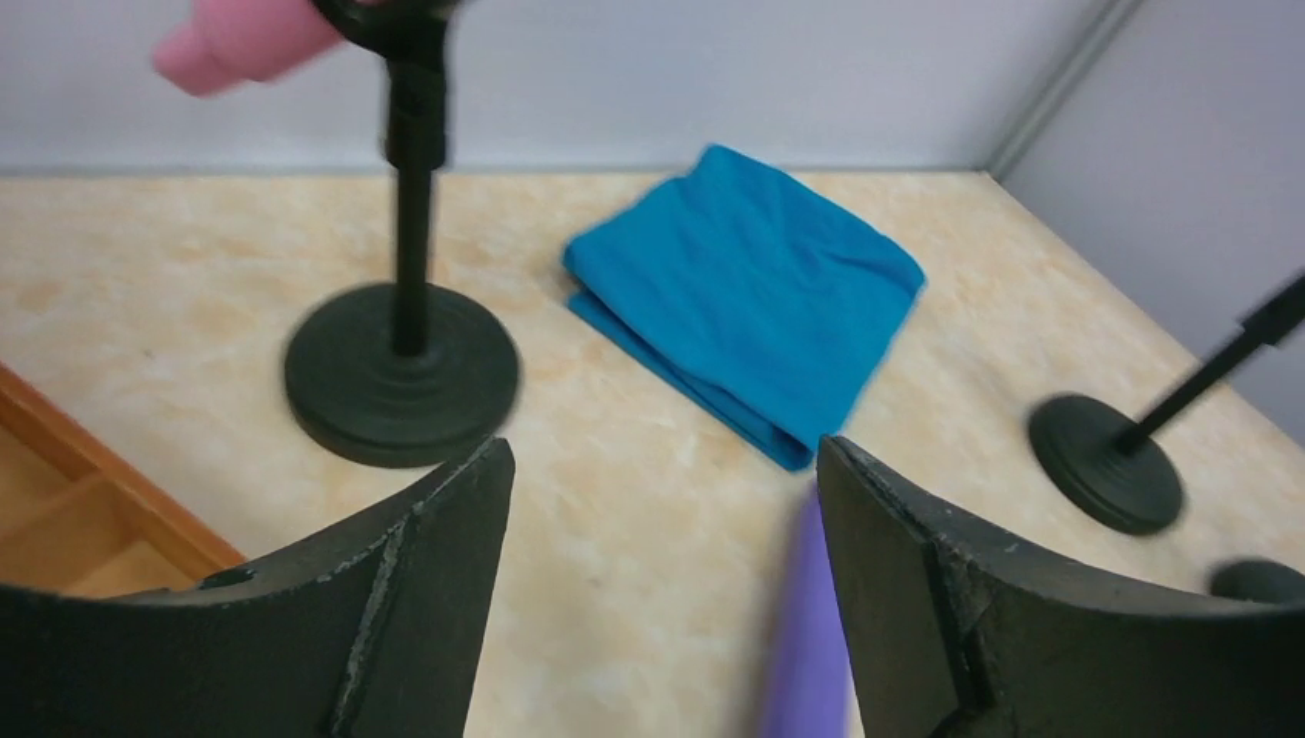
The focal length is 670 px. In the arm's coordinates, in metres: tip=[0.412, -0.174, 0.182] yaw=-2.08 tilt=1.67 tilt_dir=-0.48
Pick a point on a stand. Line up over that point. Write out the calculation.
Stand: at (400, 354)
Going straight down, the gripper lands at: (545, 706)
Error right in the picture ≈ -0.093 m
Error up in the picture ≈ 0.140 m
Picture right, in the arm's axes = (cos(yaw), sin(yaw)) = (cos(-2.08), sin(-2.08)) = (-0.487, -0.873)
Picture up, in the arm's axes = (-sin(yaw), cos(yaw)) = (0.873, -0.487)
Move = error right × picture right + error up × picture up = -0.093 × (-0.487, -0.873) + 0.140 × (0.873, -0.487) = (0.168, 0.013) m
Goal = tip + move = (0.412, -0.174) + (0.168, 0.013) = (0.580, -0.161) m
Distance to move = √(0.168² + 0.013²) = 0.169 m
Lined up before moving (within 0.02 m)? 0.169 ≥ 0.02, so no
